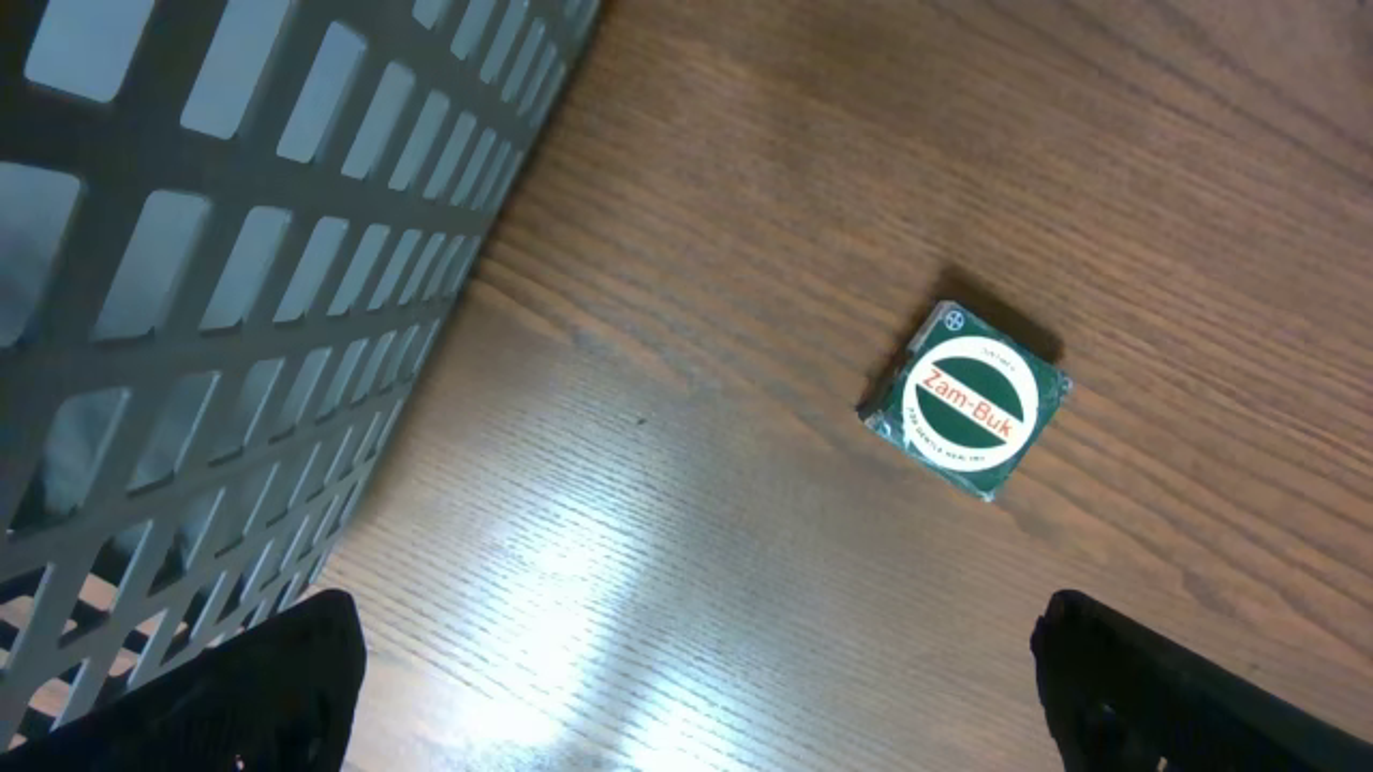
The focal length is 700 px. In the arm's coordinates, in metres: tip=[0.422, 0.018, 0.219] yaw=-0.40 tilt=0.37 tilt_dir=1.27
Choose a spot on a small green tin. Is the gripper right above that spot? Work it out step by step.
Small green tin: pixel (970, 395)
Spot straight below the gripper: (708, 416)
Gap right in the picture ≈ 0.108 m
Gap up in the picture ≈ 0.014 m
Picture right, in the arm's axes = (cos(yaw), sin(yaw)) = (cos(-0.40), sin(-0.40)) = (0.921, -0.389)
Picture up, in the arm's axes = (-sin(yaw), cos(yaw)) = (0.389, 0.921)
Move = gap right × picture right + gap up × picture up = 0.108 × (0.921, -0.389) + 0.014 × (0.389, 0.921) = (0.105, -0.029) m
New position = tip + move = (0.422, 0.018) + (0.105, -0.029) = (0.527, -0.011) m
Length of the move = √(0.105² + (-0.029)²) = 0.109 m
Lined up (within 0.02 m)? 0.109 ≥ 0.02, so no
